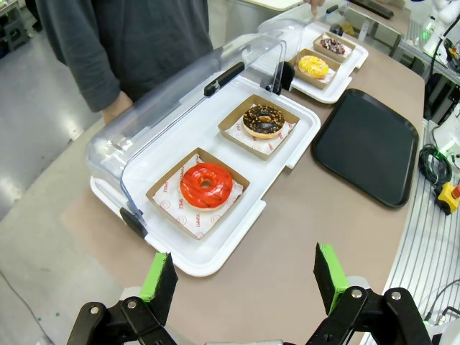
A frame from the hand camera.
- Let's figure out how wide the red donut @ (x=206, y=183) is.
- 9.0 centimeters
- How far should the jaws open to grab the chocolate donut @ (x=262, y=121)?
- 9.3 centimeters
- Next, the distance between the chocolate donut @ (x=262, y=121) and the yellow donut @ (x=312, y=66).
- 29.5 centimeters
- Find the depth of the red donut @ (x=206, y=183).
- 46.9 centimeters
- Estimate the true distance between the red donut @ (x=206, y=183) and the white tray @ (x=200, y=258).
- 13.4 centimeters
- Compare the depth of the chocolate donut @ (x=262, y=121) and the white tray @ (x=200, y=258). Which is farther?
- the chocolate donut
